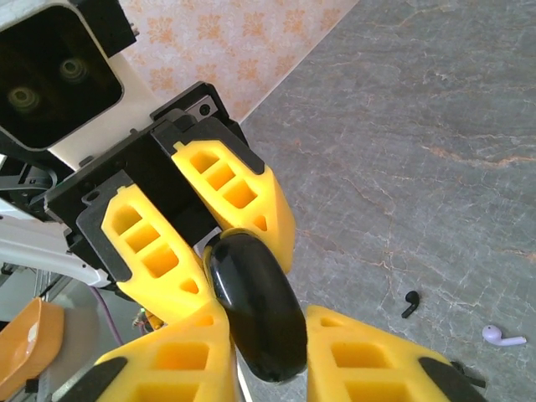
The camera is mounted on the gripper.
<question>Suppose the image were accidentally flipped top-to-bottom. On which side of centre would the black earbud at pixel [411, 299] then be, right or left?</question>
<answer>Right</answer>
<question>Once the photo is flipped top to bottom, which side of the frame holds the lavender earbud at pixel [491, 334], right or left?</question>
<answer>Right</answer>
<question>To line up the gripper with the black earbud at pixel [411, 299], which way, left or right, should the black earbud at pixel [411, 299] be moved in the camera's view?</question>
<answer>Left</answer>
